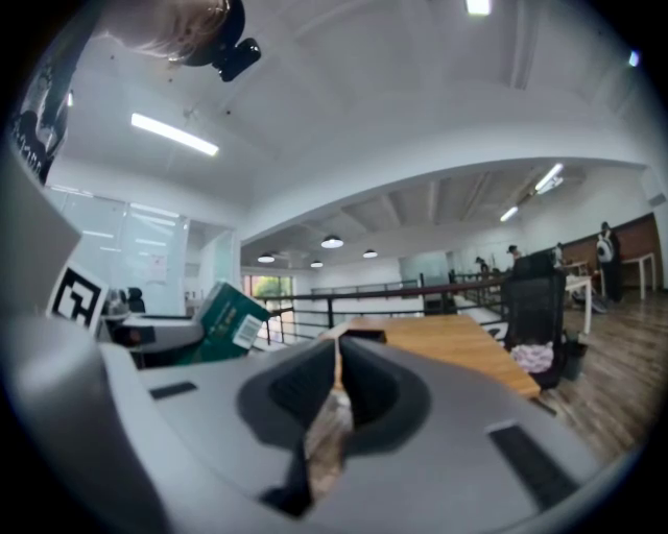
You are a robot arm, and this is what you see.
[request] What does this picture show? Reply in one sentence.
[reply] It is a fisheye view from a gripper in a bright indoor workspace, with a thin tan and greyish-brown item between its jaws.
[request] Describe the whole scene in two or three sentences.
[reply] A grey gripper with dark jaws fills the lower part of a round, wide-angle view. Beyond it are a wooden tabletop, a black chair and a dark railing in a large white room with a wood-look floor. Ceiling lights shine overhead, and a few people can be seen far off on the right.
[request] Is the white barcode label near (247,330) farther from the camera than point (205,204), or is it the other way around?
[reply] Point (205,204).
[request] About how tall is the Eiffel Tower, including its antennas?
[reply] The Eiffel Tower is about 330 metres tall.
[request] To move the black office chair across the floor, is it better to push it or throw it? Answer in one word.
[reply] Push
